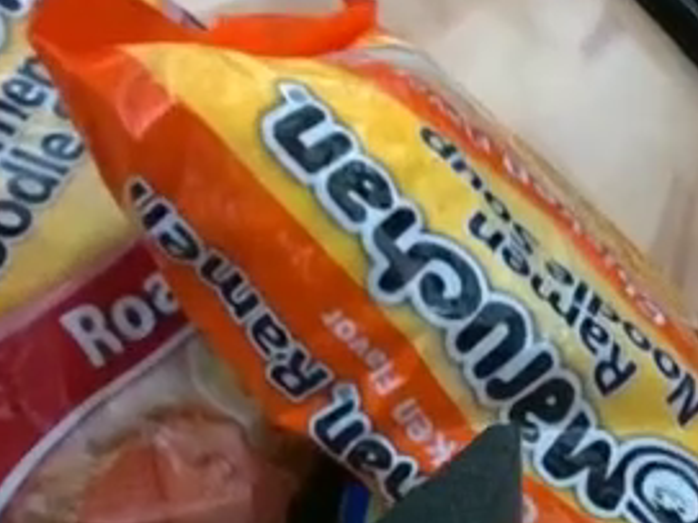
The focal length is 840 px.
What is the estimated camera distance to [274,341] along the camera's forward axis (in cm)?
13.0

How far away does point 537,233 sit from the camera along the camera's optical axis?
0.144 metres

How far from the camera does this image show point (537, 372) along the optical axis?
12.9 cm

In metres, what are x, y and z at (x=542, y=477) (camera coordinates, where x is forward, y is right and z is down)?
(0.123, 0.029, 0.033)

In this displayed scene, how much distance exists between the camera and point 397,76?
15.5 cm

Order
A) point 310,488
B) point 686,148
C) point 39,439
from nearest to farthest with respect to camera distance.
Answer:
point 39,439 < point 310,488 < point 686,148

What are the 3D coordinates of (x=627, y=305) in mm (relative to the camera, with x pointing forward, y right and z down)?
(148, 51, 8)

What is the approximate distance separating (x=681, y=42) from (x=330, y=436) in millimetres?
460

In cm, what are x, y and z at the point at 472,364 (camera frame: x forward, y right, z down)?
(12.7, 1.9, 1.6)

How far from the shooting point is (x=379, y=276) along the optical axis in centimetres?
12.7

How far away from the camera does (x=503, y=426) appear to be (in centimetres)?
10.3

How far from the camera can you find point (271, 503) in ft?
0.453

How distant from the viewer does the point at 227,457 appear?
137 millimetres

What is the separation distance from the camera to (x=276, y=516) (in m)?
0.138

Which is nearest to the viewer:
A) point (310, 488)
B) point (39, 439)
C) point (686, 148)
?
point (39, 439)

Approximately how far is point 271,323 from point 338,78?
42mm

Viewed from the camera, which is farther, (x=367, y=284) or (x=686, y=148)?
(x=686, y=148)

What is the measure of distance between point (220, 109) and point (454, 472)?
6.5cm

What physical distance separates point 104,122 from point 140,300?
3.0 centimetres

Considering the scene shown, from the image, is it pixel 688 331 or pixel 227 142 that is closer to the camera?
pixel 227 142

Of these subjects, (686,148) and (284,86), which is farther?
(686,148)

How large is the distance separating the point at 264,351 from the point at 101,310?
0.087ft

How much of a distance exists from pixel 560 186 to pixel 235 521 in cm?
9.0
